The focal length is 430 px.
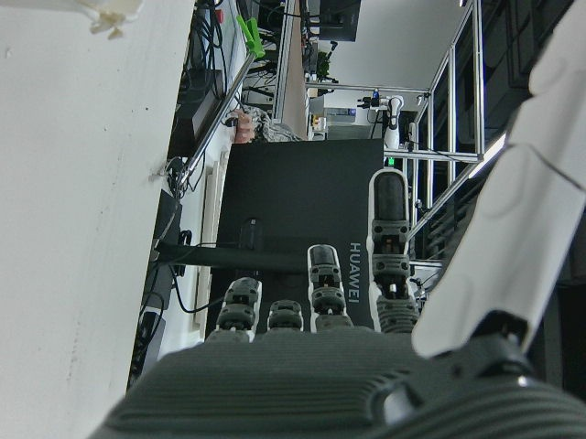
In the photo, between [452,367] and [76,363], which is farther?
[76,363]

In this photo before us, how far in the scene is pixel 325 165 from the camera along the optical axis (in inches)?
30.93

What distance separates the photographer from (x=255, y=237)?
760 millimetres

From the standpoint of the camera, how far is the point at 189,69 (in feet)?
2.482

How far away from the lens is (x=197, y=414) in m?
0.074

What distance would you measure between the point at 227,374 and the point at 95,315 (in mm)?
407

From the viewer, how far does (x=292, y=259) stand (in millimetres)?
692

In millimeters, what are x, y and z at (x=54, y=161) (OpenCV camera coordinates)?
(-201, -51, 356)

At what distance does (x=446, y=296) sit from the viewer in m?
0.079

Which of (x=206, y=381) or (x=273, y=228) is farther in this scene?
(x=273, y=228)

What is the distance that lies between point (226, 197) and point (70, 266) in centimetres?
44.3

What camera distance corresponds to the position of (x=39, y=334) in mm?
350

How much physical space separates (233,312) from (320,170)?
0.608 meters

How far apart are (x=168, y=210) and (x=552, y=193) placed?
2.151 ft

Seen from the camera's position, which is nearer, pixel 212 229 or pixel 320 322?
pixel 320 322

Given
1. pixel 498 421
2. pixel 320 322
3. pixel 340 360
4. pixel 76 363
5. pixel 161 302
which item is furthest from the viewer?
pixel 161 302

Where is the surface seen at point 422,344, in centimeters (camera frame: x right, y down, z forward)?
(2.4, 2.3, 7.9)

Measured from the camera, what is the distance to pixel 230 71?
1.003 meters

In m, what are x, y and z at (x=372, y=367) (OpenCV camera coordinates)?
(0.015, 0.027, 0.081)

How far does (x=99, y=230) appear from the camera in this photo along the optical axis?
0.432 metres

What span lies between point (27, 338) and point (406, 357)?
0.353 meters

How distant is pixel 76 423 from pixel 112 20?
37.4 cm

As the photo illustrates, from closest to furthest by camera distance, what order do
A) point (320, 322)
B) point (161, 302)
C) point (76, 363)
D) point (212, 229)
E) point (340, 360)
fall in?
point (340, 360)
point (320, 322)
point (76, 363)
point (161, 302)
point (212, 229)
